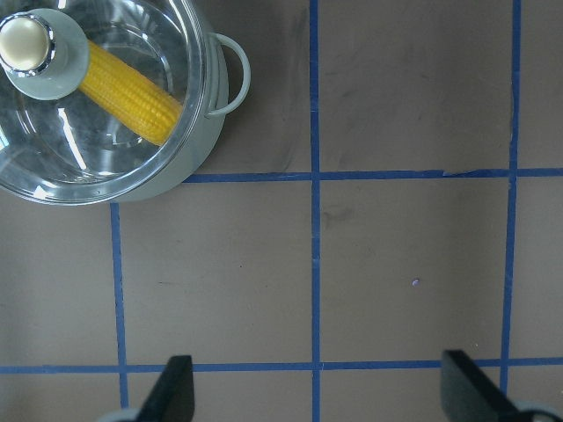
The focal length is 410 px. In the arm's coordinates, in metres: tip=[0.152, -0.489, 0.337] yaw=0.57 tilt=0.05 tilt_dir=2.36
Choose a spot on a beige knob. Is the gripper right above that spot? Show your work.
Beige knob: pixel (24, 39)
Spot straight below the gripper: (297, 246)
Error right in the image: about -0.192 m
Error up in the image: about 0.178 m
Image right, in the arm's axes = (cos(yaw), sin(yaw)) = (cos(0.57), sin(0.57)) = (0.842, 0.540)
Image up, in the arm's axes = (-sin(yaw), cos(yaw)) = (-0.540, 0.842)
Move = error right * image right + error up * image up = -0.192 * (0.842, 0.540) + 0.178 * (-0.540, 0.842) = (-0.258, 0.046) m
Goal = tip + move = (0.152, -0.489) + (-0.258, 0.046) = (-0.106, -0.443) m
Length of the move = sqrt((-0.258)^2 + 0.046^2) = 0.262 m
Lined up (within 0.02 m)? 0.262 >= 0.02, so no
